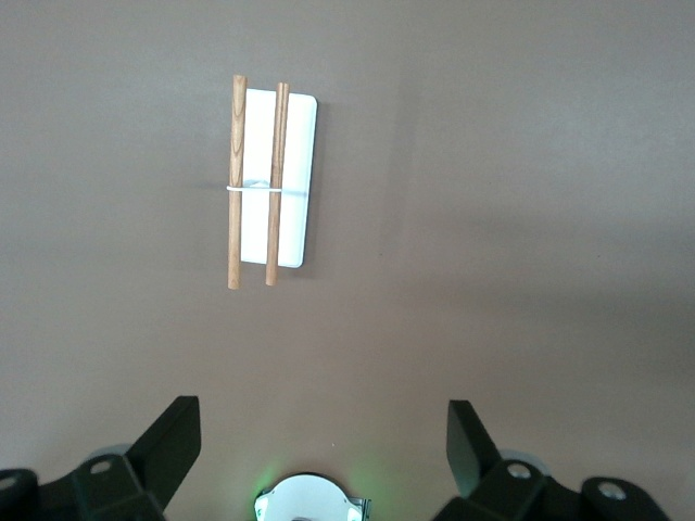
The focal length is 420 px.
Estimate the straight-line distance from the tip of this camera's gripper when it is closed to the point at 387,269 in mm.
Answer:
466

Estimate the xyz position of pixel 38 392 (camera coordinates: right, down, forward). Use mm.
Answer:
(-528, 215, 705)

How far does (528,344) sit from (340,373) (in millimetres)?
294

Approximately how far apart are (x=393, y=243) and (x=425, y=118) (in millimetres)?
177

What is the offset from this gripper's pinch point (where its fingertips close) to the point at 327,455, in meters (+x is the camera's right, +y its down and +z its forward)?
(-0.029, 0.259, 0.544)

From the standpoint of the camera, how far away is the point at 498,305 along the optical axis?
2.060 ft

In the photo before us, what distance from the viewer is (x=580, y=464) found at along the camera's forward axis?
0.688 m

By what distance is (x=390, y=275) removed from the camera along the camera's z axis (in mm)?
624

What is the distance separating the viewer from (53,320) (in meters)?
0.670

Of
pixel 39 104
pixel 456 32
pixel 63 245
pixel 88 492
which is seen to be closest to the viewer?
pixel 88 492

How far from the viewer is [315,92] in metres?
0.565

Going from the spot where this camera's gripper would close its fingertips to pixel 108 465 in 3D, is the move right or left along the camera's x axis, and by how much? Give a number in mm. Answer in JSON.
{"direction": "left", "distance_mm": 52}

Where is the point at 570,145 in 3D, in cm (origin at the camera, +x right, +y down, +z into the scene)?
(29.8, -16.2, 56.6)

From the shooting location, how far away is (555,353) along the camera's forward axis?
25.29 inches

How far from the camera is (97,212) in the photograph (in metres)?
0.621

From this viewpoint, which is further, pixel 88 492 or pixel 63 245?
pixel 63 245

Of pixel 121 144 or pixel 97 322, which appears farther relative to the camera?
pixel 97 322

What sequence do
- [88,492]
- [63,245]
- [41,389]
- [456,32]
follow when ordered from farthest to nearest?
[41,389] > [63,245] > [456,32] > [88,492]

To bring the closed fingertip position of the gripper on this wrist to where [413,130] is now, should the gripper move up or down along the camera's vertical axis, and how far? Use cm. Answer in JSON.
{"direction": "up", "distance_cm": 24.5}

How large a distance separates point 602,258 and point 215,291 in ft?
1.881

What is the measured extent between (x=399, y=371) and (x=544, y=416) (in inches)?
9.68

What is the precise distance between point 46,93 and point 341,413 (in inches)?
25.20

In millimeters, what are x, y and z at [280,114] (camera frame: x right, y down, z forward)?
(-80, -172, 479)

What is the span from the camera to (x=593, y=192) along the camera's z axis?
0.580 metres

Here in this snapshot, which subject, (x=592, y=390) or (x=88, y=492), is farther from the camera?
(x=592, y=390)

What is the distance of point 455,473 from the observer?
0.459 feet

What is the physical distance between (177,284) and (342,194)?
29.0 cm
